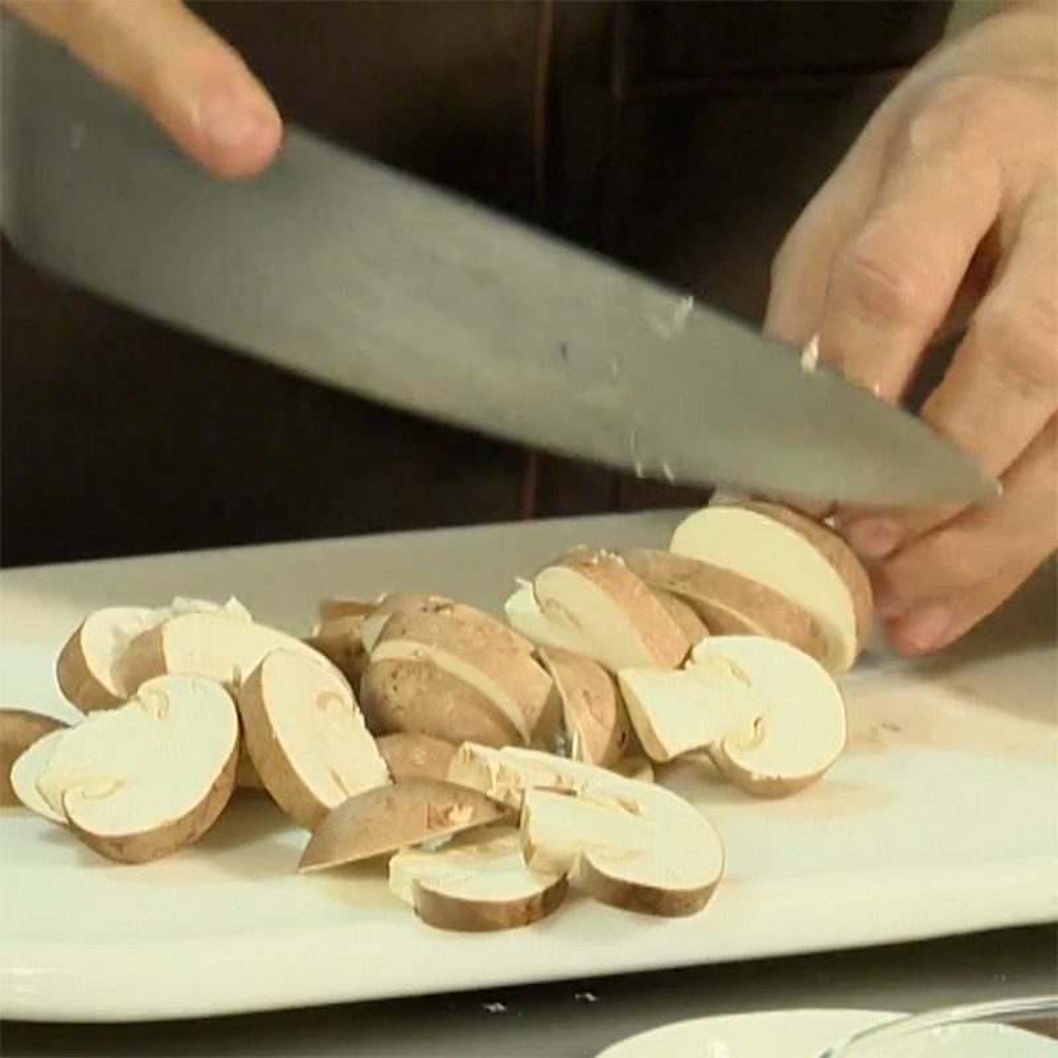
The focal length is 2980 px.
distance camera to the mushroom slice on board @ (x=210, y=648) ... 62.4 cm
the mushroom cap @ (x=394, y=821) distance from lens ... 57.1 cm
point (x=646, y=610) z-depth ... 63.6 cm
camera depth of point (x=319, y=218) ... 66.3 cm
